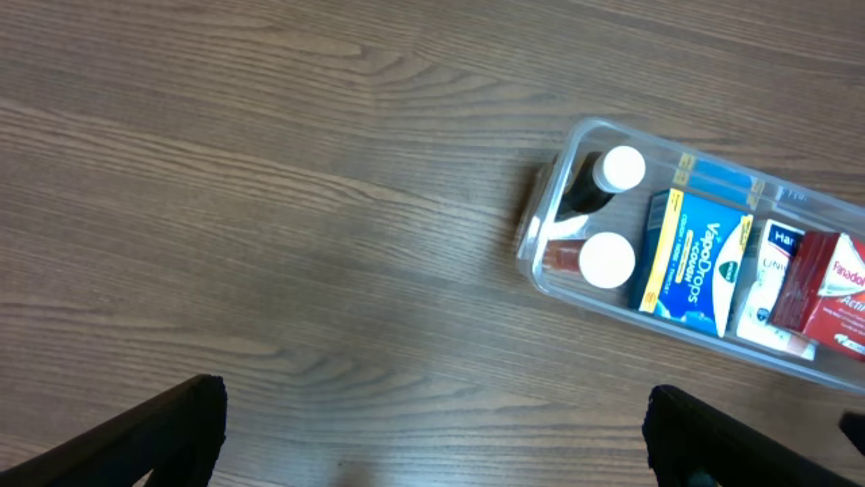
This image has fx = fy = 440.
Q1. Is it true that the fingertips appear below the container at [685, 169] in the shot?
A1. Yes.

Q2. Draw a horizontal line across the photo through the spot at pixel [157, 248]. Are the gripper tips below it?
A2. Yes.

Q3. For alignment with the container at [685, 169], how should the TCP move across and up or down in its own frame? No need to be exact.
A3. Right 8 inches / down 1 inch.

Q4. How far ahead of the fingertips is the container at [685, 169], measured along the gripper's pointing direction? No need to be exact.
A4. 11 inches.

